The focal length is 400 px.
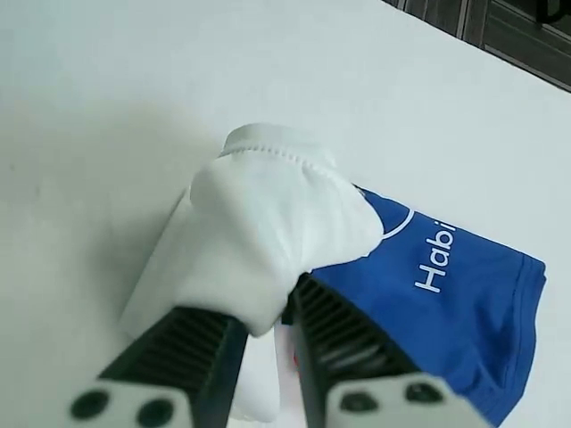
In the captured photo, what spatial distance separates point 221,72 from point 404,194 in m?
0.186

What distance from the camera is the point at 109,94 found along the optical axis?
300 mm

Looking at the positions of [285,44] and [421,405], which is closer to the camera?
[421,405]

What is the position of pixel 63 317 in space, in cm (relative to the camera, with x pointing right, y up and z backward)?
(-14.8, -6.7, -26.1)

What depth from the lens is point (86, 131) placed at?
11.44 inches

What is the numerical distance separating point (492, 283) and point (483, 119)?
0.580 ft

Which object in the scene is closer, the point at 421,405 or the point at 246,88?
the point at 421,405

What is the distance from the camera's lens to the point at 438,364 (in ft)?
0.916

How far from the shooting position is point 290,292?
0.123m

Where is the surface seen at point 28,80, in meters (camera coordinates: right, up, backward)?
(-0.189, 0.095, -0.286)

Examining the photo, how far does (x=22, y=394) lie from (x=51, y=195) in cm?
12.7

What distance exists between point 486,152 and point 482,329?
18.0 centimetres

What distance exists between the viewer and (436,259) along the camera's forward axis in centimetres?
29.7

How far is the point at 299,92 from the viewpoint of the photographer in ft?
1.132

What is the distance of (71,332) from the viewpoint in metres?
0.260

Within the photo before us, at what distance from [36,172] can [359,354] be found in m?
0.270

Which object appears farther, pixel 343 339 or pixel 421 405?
pixel 343 339

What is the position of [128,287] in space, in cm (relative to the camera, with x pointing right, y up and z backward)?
(-11.3, -5.0, -27.7)

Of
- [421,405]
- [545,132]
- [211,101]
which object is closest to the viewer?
[421,405]

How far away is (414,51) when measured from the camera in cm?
39.0

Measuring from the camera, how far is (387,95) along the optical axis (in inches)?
14.54

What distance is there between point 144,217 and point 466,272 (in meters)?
0.238

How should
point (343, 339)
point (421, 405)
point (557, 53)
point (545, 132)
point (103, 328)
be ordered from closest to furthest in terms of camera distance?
1. point (421, 405)
2. point (343, 339)
3. point (103, 328)
4. point (545, 132)
5. point (557, 53)
